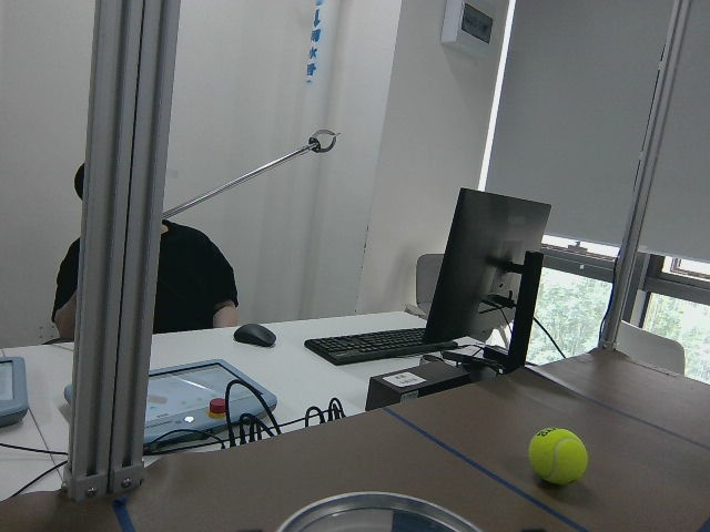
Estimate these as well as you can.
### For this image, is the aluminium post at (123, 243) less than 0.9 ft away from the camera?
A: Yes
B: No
B: No

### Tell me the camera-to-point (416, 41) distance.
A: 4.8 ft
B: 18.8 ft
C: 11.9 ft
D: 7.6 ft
D: 7.6 ft

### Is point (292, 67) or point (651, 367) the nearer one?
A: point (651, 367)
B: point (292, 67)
A: point (651, 367)

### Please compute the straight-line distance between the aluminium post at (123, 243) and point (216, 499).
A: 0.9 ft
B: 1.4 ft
A: 0.9 ft

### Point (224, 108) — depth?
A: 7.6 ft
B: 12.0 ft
A: 7.6 ft

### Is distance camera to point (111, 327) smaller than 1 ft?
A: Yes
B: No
B: No

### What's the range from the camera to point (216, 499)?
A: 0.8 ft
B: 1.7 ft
B: 1.7 ft

